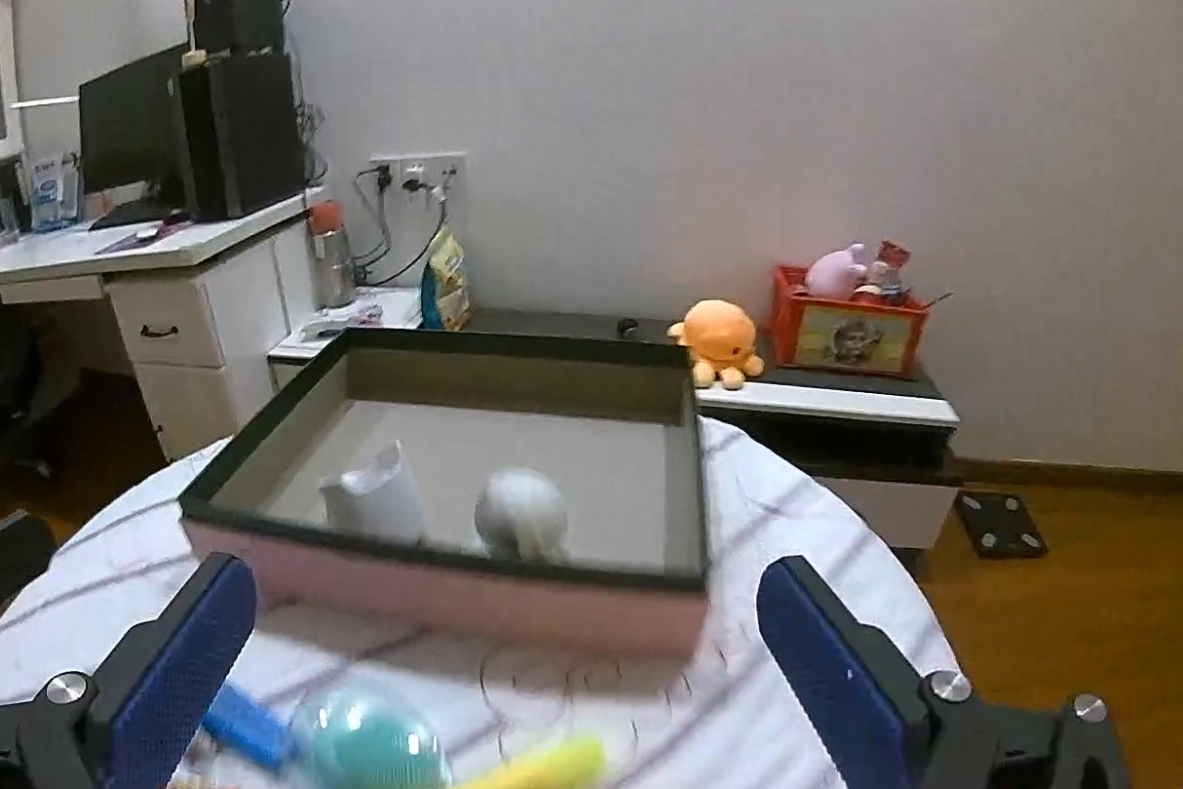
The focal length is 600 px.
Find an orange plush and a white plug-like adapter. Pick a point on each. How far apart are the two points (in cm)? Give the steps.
Orange plush: pixel (720, 332), depth ≈ 108.9 cm
White plug-like adapter: pixel (379, 493), depth ≈ 31.0 cm
Gap in the image plane ≈ 50.7 cm
Depth gap = 108.9 - 31.0 = 77.9 cm
Total distance = √(gap in the image plane² + depth gap²) = √(50.7² + 77.9²) = 92.9 cm
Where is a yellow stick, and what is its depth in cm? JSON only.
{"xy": [486, 786], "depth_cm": 19.0}
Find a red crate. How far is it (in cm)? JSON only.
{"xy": [847, 327], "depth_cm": 108.8}
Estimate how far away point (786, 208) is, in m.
1.206
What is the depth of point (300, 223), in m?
1.345
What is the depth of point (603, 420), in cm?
44.9
